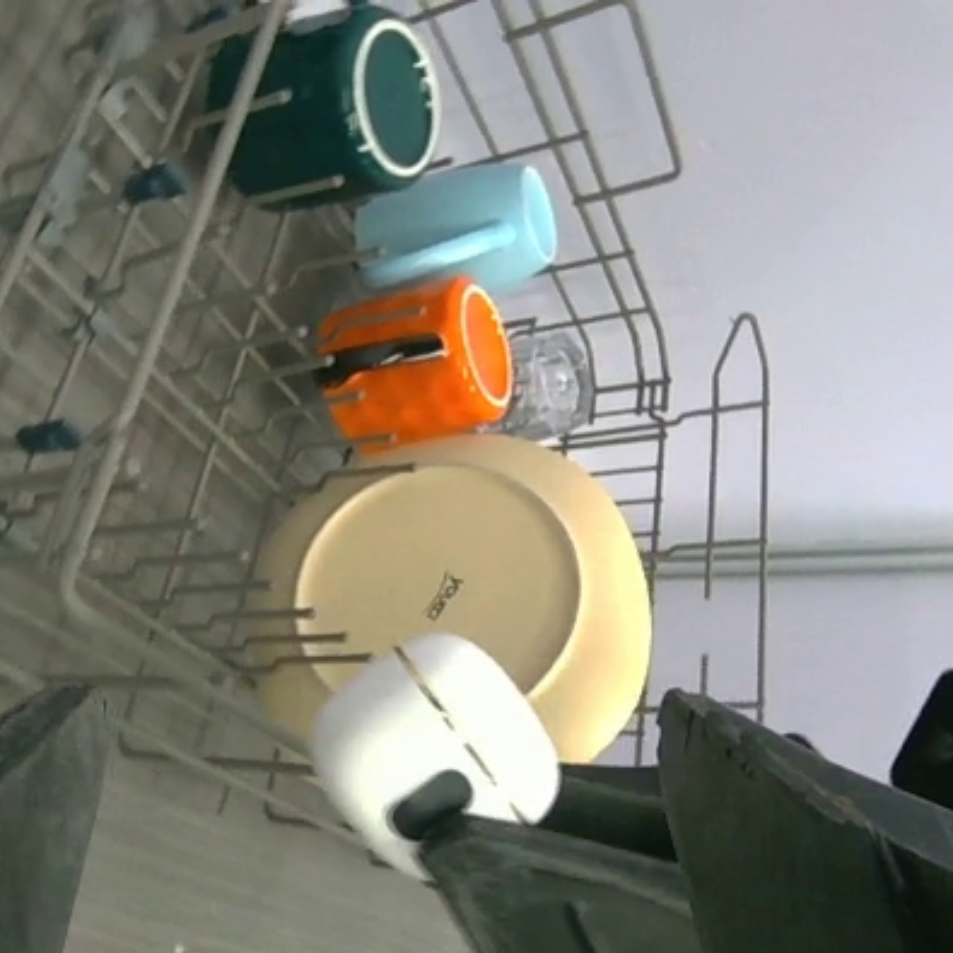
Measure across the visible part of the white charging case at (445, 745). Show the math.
Actual span ≈ 4.5 cm
Edge pixels: (339, 809), (525, 697)
Apparent span = √((525 − 339)² + (809 − 697)²) = 217 px
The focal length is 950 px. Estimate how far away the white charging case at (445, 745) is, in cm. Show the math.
Distance from the camera = focal length × actual span / apparent span = 950 × 4.5 / 217 = 19.7 cm
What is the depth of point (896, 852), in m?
0.080
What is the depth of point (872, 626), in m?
0.967
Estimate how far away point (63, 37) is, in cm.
43.0
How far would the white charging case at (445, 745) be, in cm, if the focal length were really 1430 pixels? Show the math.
Distance from the camera = focal length × actual span / apparent span = 1430 × 4.5 / 217 = 29.7 cm
